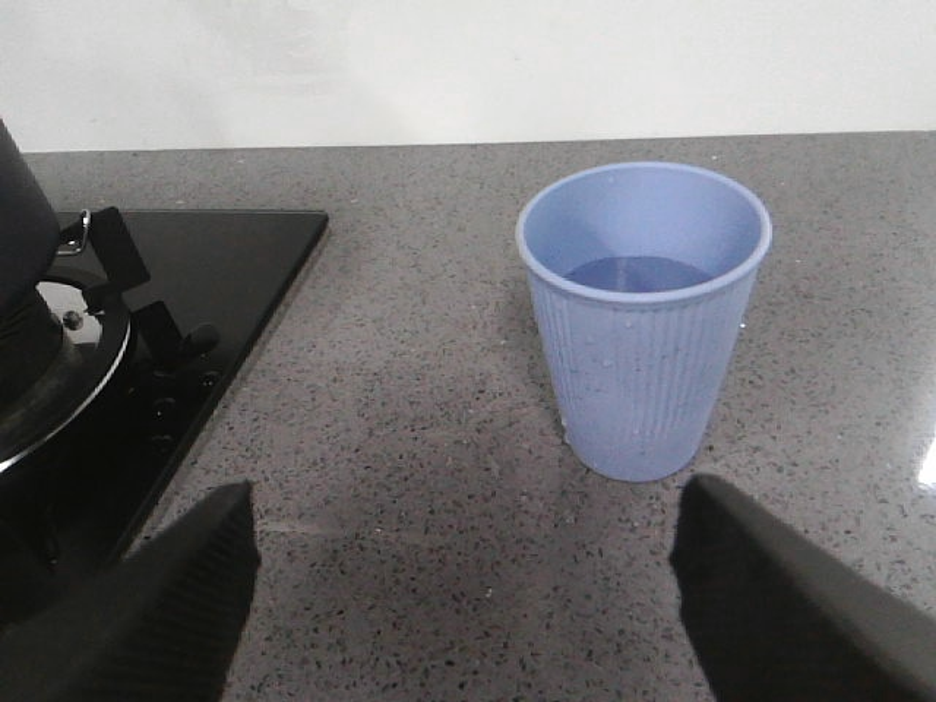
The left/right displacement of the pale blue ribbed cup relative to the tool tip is 5.4cm right.
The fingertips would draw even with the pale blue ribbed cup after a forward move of 11.3cm.
